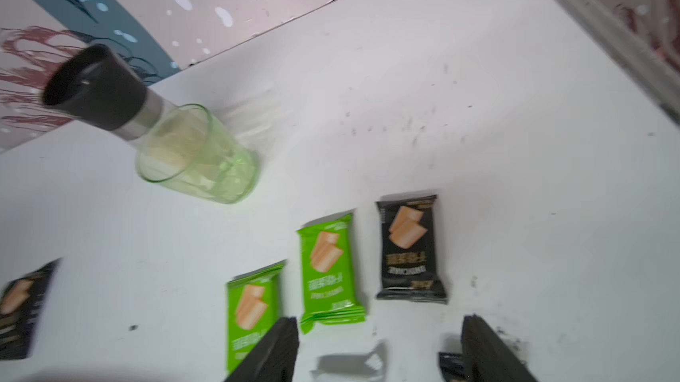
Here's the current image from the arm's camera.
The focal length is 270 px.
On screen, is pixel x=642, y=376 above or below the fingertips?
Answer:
Below.
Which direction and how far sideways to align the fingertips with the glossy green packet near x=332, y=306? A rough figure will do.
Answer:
3 centimeters to the left.
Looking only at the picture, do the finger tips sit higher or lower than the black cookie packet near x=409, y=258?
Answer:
Lower.
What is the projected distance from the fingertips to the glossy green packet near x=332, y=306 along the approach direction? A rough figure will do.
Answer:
8 centimeters.
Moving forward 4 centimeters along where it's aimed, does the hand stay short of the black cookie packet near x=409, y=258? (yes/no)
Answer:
Yes.
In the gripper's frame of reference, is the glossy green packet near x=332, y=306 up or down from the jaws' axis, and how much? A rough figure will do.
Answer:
9 centimeters down.
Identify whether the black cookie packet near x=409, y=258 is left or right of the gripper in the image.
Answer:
Right.
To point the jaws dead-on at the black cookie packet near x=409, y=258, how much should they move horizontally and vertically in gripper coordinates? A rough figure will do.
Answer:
2 centimeters to the right / 6 centimeters down.
